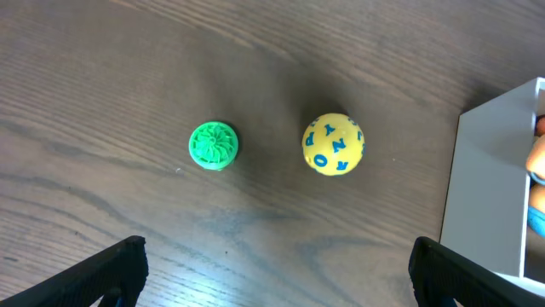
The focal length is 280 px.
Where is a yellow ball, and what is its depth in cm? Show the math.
Pixel: (334, 141)
Endpoints: (302, 144), (364, 144)
Span in pixels = 364 - 302 = 62 px
True span ≈ 6.2 cm
Distance from the camera = focal length · true span / span in pixels = 280 · 6.2 / 62 = 28.0 cm
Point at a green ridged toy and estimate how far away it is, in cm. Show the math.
Pixel: (213, 140)
Endpoints: (189, 145), (238, 145)
Span in pixels = 238 - 189 = 49 px
True span ≈ 5.1 cm
Distance from the camera = focal length · true span / span in pixels = 280 · 5.1 / 49 = 29.1 cm
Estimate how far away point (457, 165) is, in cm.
32.5
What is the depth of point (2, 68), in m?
0.317
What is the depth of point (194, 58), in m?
0.341
